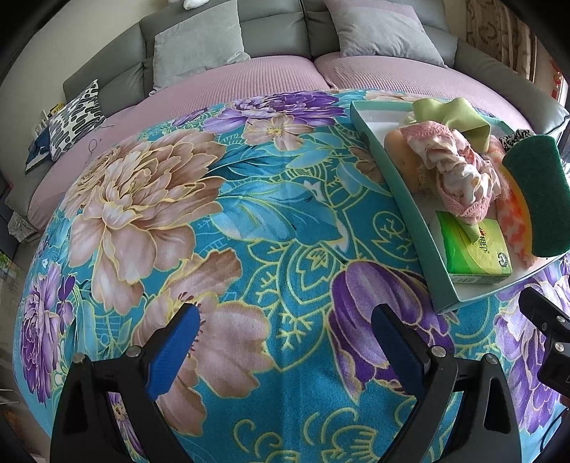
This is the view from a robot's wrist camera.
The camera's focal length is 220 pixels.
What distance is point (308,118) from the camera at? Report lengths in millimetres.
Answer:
The depth is 242 millimetres.
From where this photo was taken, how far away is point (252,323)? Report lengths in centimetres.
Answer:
12.9 centimetres from the camera.
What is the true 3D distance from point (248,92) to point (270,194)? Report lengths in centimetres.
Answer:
Just about 31.9 centimetres.
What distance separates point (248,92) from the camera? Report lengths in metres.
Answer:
Roughly 0.352 metres.
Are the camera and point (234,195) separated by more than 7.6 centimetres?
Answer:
Yep
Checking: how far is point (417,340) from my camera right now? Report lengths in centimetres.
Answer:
Its depth is about 7.3 centimetres.
